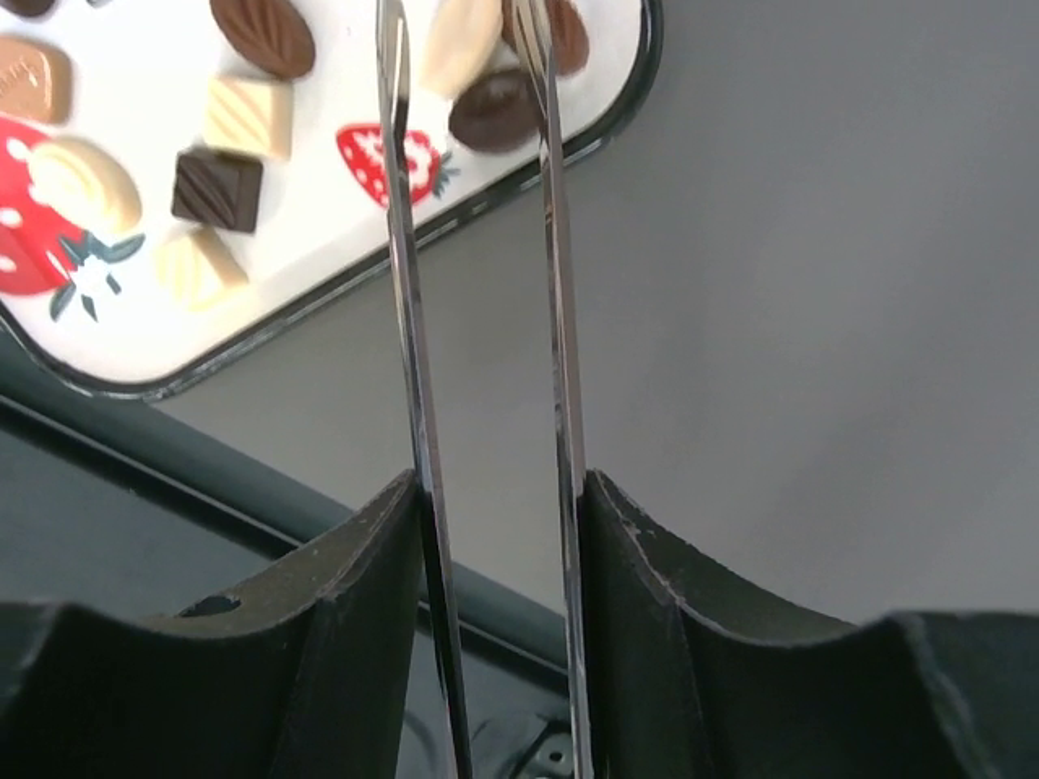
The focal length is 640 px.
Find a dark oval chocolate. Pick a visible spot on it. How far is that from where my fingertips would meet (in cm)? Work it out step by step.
Where the fingertips would meet: pixel (503, 481), depth ≈ 14.9 cm
Dark oval chocolate: pixel (265, 31), depth ≈ 21.0 cm
Forward = object depth - fingertip depth = 21.0 - 14.9 = 6.1 cm
Right of the fingertips ≈ -8.1 cm
Down from the fingertips ≈ -14.2 cm
Distance = sqrt(forward^2 + right^2 + down^2) = sqrt(6.1^2 + (-8.1)^2 + (-14.2)^2) = 17.4 cm
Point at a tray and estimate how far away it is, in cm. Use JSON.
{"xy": [146, 57], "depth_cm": 22.1}
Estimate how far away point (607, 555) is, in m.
0.103
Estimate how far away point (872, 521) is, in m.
0.285
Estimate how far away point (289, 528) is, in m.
0.297
